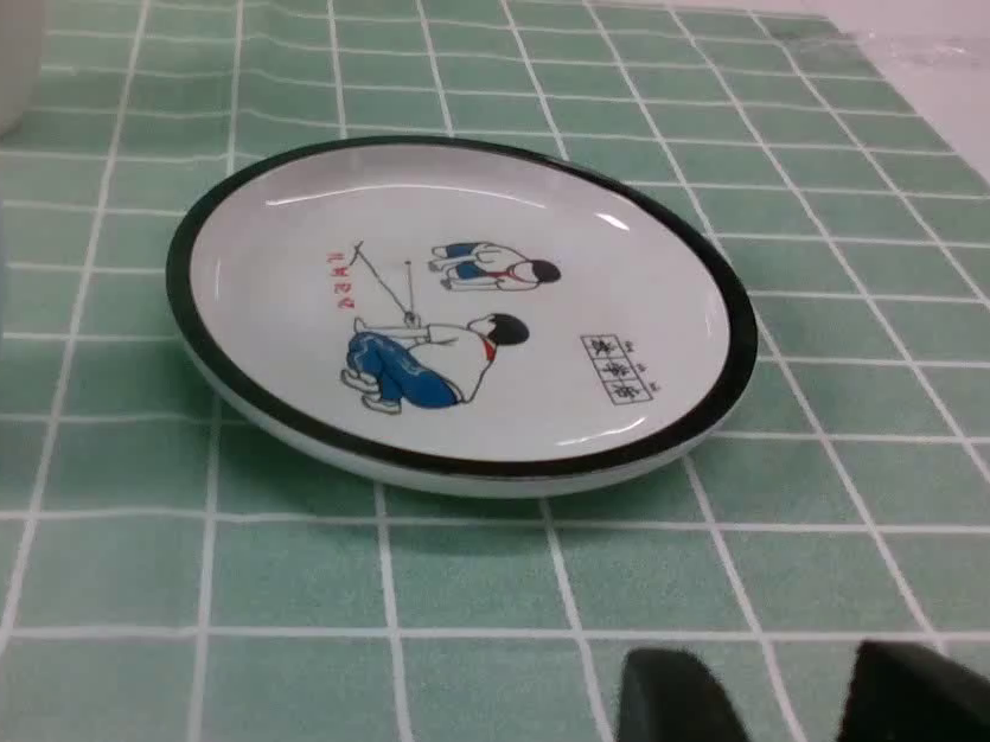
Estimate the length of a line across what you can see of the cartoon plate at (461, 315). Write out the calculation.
Real size ≈ 18.7 cm
Opposite edges: (168, 281), (755, 354)
Size in pixels = √((755 − 168)² + (354 − 281)²) = 592 px
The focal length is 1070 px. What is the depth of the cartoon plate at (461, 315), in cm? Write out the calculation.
Depth = focal length × real size ÷ size in pixels = 1070 × 18.7 ÷ 592 = 33.8 cm
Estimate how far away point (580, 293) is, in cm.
38.6
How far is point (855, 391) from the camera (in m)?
0.370
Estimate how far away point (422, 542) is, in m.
0.299
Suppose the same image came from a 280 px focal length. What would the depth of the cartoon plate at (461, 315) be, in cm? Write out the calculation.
Depth = focal length × real size ÷ size in pixels = 280 × 18.7 ÷ 592 = 8.8 cm
